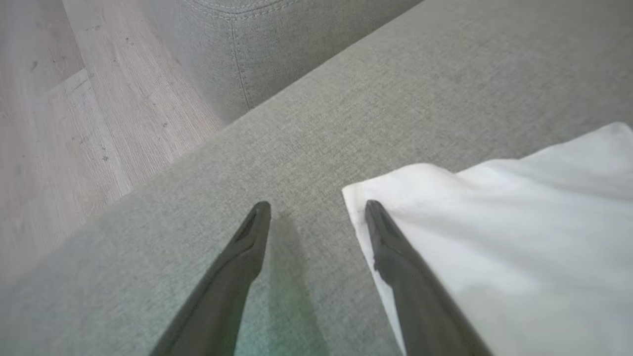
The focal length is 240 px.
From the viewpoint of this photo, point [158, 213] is 4.8 inches away.
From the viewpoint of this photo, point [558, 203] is 3.5 inches away.
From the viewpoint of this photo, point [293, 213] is 4.1 inches away.
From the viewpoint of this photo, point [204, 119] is 22.3 inches away.
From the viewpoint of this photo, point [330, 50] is 9.5 inches away.
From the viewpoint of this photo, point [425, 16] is 5.7 inches away.
